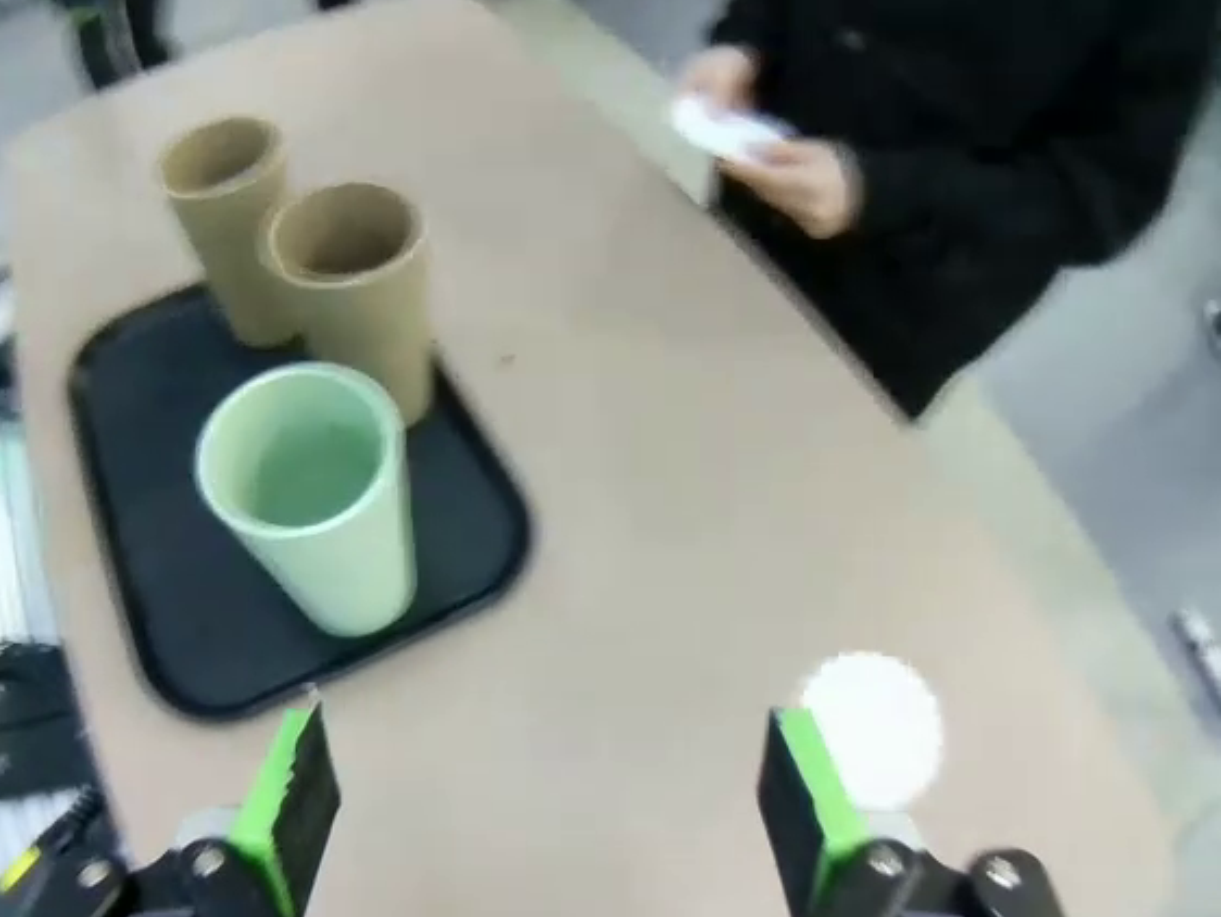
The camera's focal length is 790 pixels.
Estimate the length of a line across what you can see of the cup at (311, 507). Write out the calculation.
Physical size ≈ 8.5 cm
Opposite edges: (257, 558), (401, 426)
Size in the image = sqrt((401 - 257)^2 + (558 - 426)^2) = 195 px
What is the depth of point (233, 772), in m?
0.41
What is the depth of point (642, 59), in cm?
227.8
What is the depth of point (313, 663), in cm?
44.3
